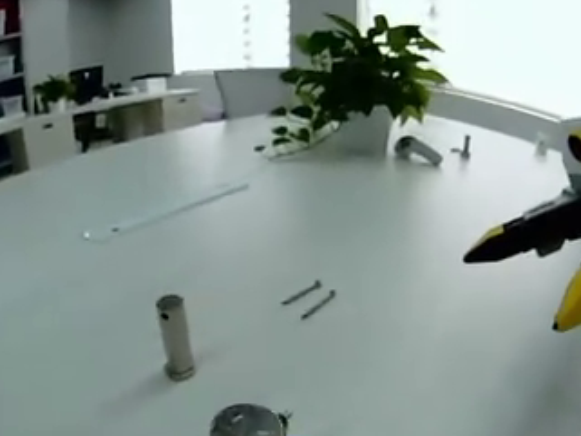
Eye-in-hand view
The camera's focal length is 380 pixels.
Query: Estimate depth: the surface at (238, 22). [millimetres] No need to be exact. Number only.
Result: 3365
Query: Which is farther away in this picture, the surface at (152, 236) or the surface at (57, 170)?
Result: surface at (57, 170)
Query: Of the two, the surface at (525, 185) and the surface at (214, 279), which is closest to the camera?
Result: surface at (214, 279)
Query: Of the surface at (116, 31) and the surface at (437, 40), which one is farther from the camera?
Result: surface at (116, 31)
